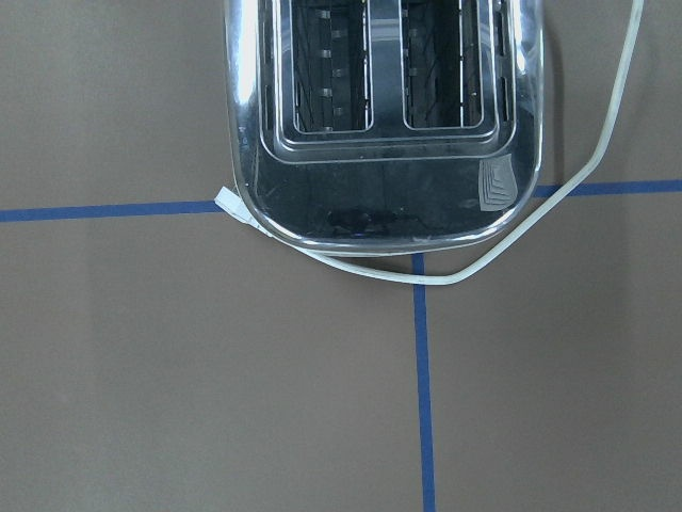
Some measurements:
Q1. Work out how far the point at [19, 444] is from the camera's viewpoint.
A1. 415 millimeters

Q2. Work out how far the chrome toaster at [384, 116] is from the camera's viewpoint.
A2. 239 millimeters

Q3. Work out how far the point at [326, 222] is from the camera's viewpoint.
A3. 239 millimeters

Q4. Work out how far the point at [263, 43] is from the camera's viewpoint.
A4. 242 millimeters

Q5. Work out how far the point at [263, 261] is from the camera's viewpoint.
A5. 425 millimeters

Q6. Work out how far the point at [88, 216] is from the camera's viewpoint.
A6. 423 millimeters

